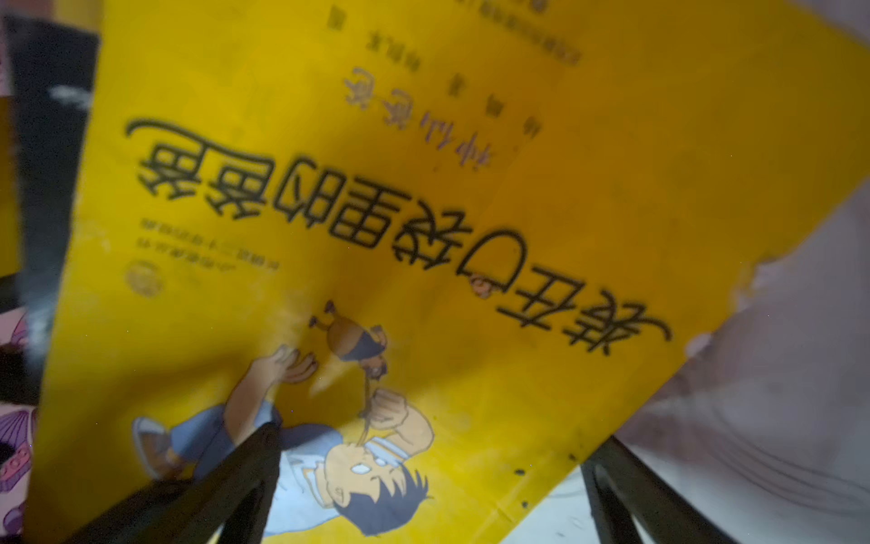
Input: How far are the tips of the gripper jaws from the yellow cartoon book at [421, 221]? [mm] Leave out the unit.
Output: 64
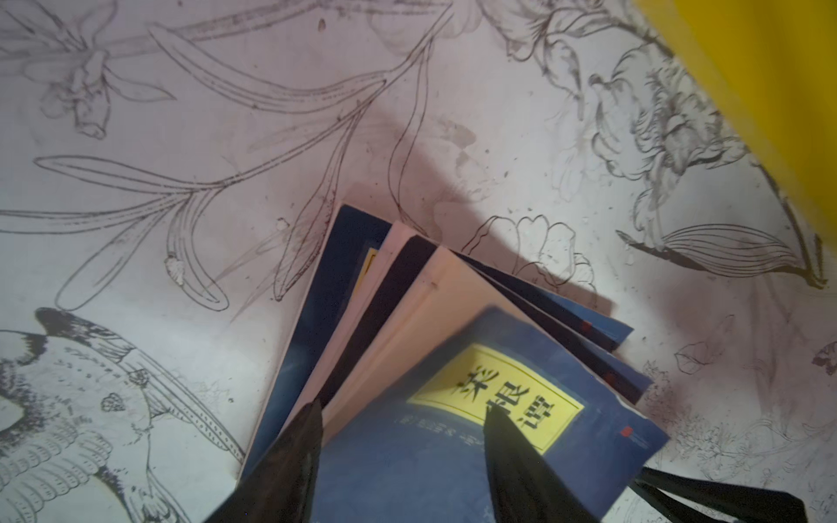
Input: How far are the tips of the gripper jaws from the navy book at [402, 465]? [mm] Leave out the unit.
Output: 35
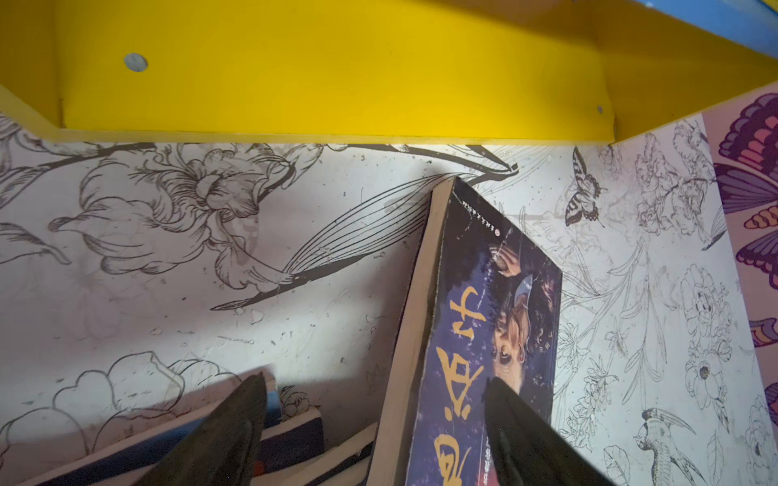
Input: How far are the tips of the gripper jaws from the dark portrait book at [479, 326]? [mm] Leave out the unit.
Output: 111
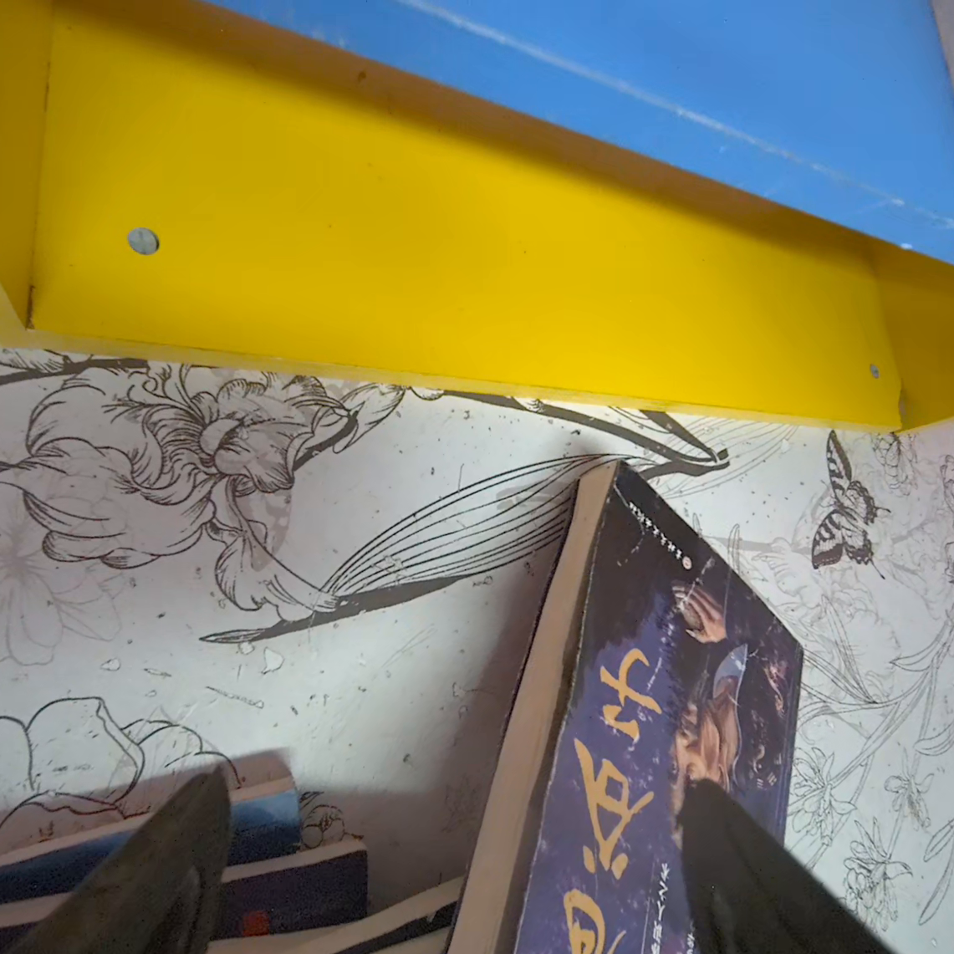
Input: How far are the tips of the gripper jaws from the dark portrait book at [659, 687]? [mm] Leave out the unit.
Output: 153
